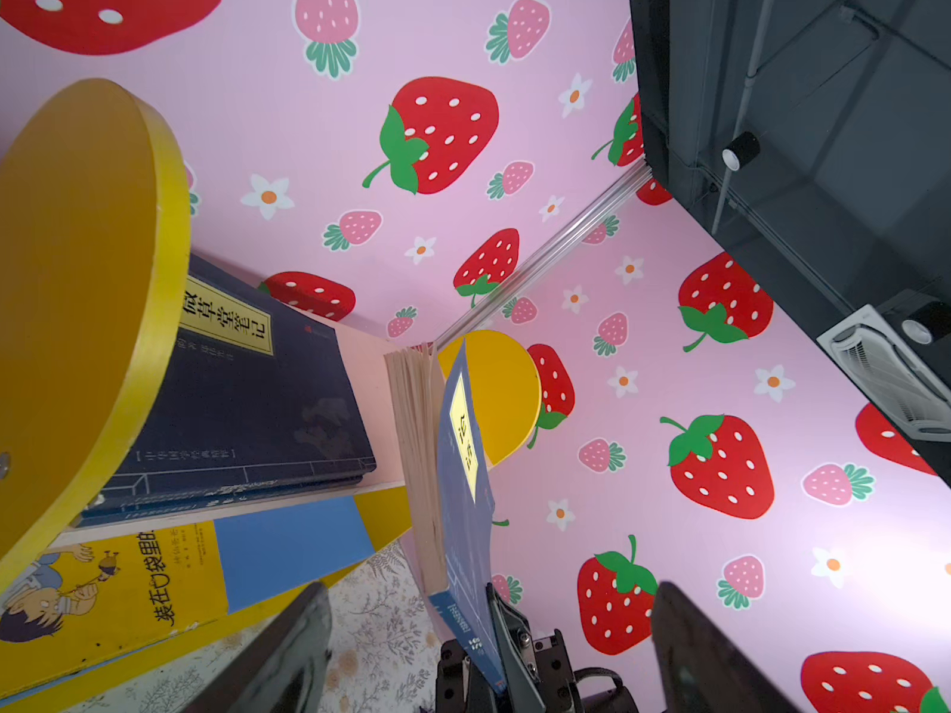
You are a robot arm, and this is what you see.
How far must the end effector move forward until its tips are level with the yellow cartoon-cover book located at (104, 592)?
A: 17.2cm
B: 11.7cm
A
Relative to the TCP, is the yellow cartoon-cover book located at (104, 592) off to the right?
A: No
B: Yes
A
